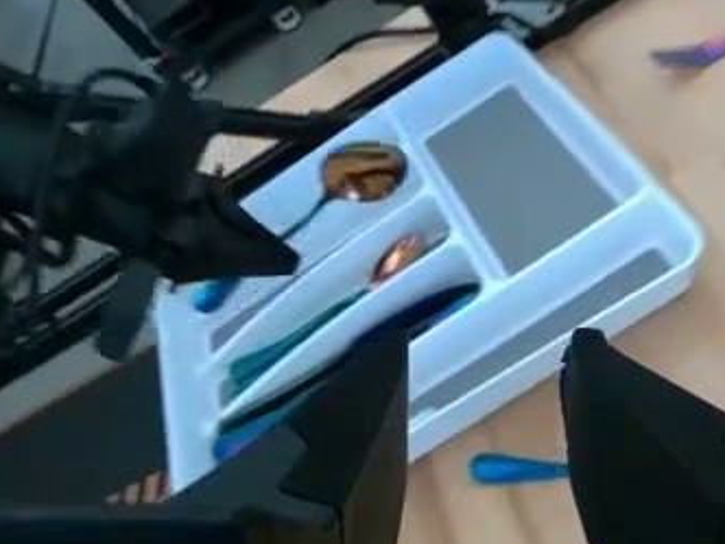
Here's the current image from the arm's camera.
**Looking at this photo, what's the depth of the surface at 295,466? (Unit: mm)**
65mm

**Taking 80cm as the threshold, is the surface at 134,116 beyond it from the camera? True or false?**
false

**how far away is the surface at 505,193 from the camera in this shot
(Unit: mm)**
556mm

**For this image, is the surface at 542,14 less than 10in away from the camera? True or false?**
false

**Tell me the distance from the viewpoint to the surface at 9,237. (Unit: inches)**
15.9in

